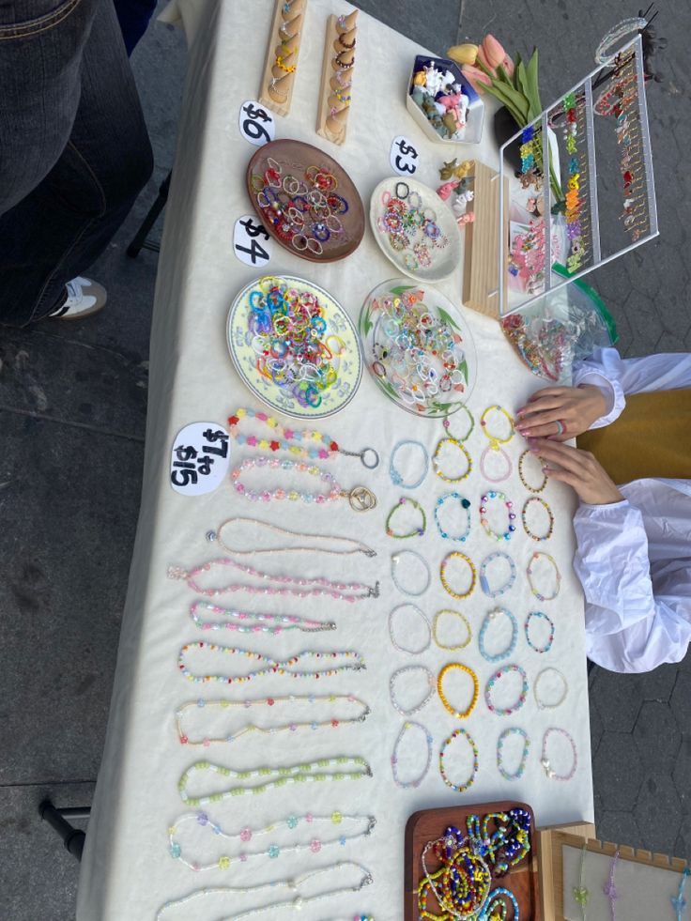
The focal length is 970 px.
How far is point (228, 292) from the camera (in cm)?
94.8
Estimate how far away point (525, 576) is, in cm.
110.1
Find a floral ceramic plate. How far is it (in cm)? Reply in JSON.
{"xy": [295, 346], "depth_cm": 96.9}
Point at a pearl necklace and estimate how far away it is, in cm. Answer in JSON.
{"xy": [269, 577], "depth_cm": 90.9}
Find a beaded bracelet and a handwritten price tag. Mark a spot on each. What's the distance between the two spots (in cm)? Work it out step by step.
Beaded bracelet: pixel (395, 757), depth ≈ 93.9 cm
Handwritten price tag: pixel (199, 458), depth ≈ 89.8 cm
Difference in the image plane ≈ 34.2 cm
Depth difference = 93.9 − 89.8 = 4.1 cm
Total distance = √(difference in the image plane² + depth difference²) = √(34.2² + 4.1²) = 34.4 cm
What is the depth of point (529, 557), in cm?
111.3
